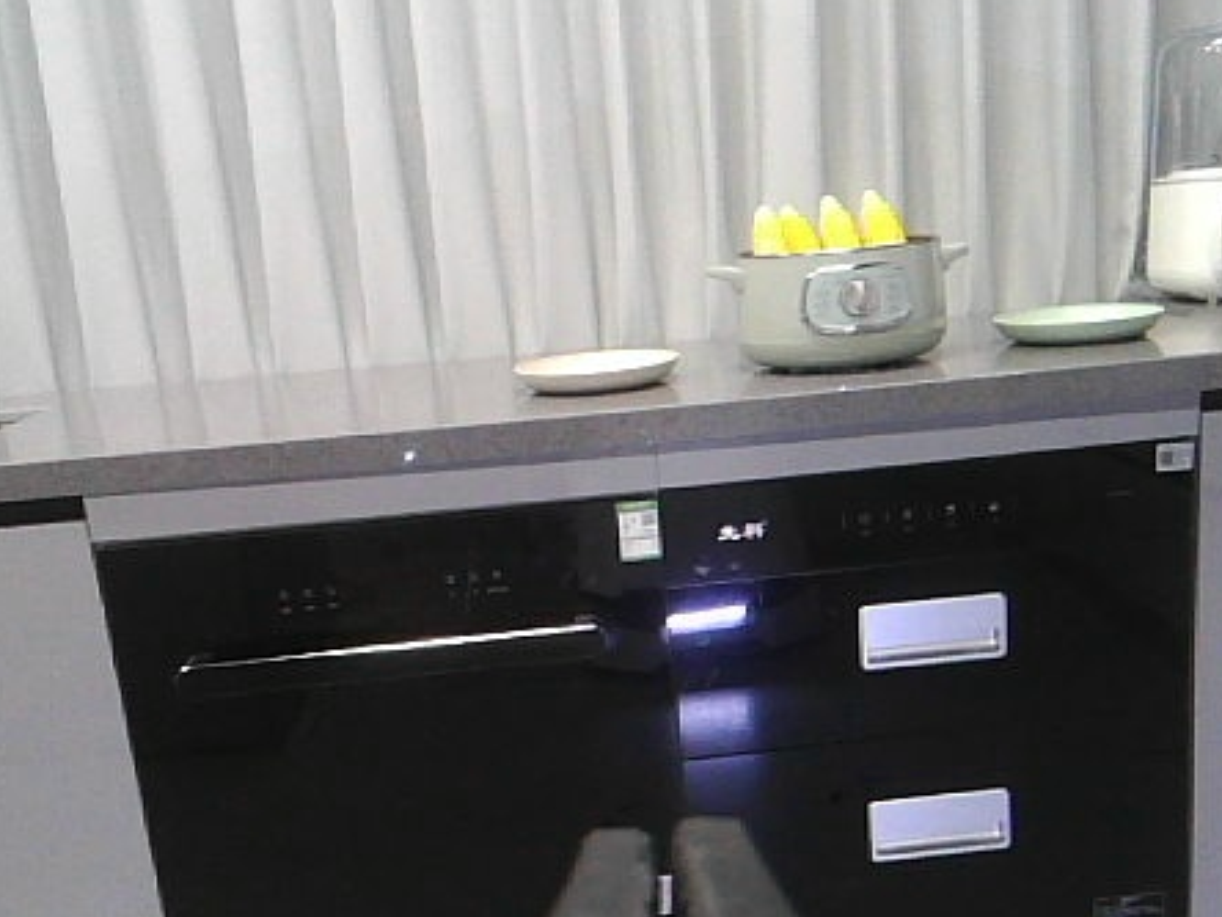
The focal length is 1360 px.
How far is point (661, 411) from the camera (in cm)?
140.6
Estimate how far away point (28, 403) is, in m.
1.86
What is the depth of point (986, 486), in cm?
146.0
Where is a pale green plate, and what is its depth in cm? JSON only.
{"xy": [1077, 323], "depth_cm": 155.7}
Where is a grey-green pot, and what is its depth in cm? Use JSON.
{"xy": [840, 309], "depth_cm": 147.6}
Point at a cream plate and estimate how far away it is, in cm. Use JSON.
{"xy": [598, 370], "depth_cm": 159.7}
